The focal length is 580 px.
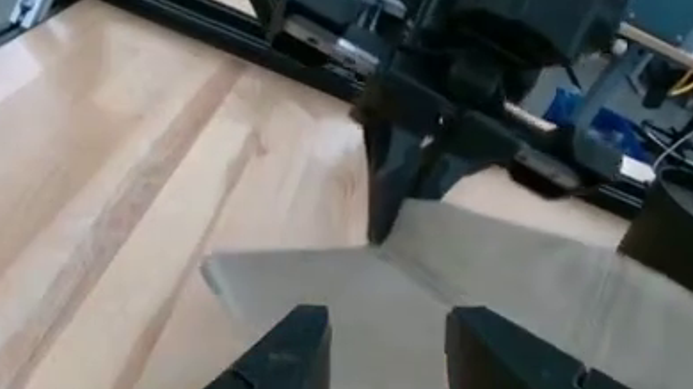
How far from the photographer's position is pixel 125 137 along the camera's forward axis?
0.456 meters

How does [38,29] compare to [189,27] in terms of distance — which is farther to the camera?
[189,27]

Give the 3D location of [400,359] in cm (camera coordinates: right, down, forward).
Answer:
(2.3, 7.1, 24.4)

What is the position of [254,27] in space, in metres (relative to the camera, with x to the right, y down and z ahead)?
(-0.103, -0.186, 0.648)

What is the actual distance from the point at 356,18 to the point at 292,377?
225 millimetres

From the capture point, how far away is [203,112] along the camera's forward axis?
0.524 metres

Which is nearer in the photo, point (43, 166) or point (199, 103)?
point (43, 166)

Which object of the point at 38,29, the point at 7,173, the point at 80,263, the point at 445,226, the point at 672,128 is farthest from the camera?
the point at 672,128

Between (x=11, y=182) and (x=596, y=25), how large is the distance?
0.357 m

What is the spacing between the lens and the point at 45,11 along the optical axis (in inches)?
21.47

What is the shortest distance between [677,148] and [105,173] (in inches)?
136.63

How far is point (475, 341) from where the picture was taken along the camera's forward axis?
8.7 centimetres

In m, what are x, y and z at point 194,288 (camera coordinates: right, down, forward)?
(-0.097, 0.060, 0.363)

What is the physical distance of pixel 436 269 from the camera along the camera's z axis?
257 mm

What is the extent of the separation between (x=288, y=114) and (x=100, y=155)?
0.202 metres

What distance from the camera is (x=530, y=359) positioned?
78 mm

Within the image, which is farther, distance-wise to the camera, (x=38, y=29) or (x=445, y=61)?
(x=38, y=29)

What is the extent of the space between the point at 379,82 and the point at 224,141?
262 mm

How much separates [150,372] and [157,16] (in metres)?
0.439

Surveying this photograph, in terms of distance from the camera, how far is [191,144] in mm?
479

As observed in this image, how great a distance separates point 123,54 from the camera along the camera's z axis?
0.553 m

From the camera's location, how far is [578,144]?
28.5cm

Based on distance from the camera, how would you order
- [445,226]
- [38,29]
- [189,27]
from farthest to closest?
1. [189,27]
2. [38,29]
3. [445,226]
